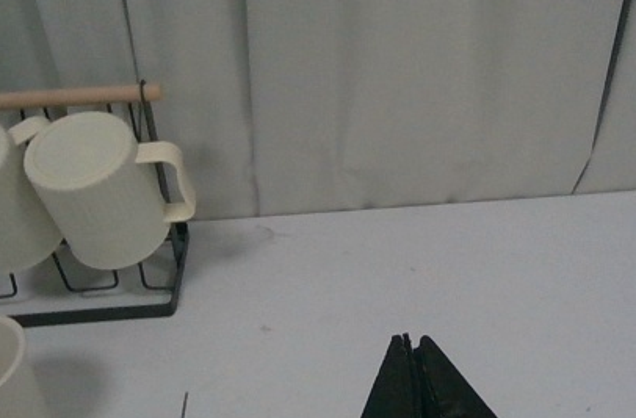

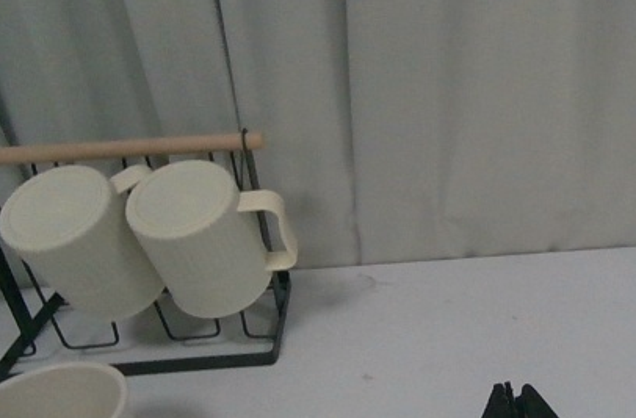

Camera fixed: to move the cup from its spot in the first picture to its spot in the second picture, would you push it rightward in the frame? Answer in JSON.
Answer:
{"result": "yes"}
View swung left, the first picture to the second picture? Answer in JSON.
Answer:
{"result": "yes"}
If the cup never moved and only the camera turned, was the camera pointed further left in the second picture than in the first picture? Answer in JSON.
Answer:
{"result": "yes"}
